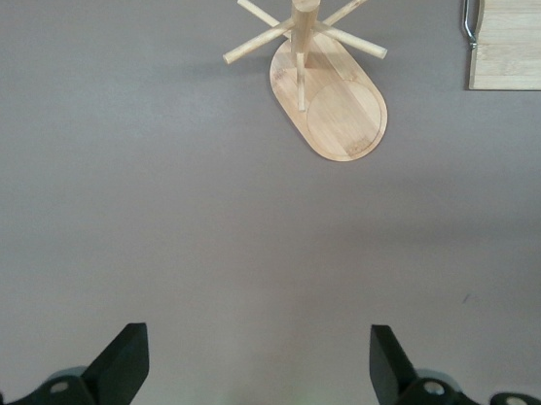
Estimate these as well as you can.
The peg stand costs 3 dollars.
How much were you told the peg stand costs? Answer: It costs 3 dollars.
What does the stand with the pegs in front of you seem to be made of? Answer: It seems to be made of light-coloured wood.
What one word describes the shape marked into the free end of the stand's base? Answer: Circle
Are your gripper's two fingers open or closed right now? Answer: Open, spread wide apart
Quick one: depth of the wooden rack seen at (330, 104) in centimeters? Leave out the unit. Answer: 59.8
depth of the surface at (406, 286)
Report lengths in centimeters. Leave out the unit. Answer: 65.7
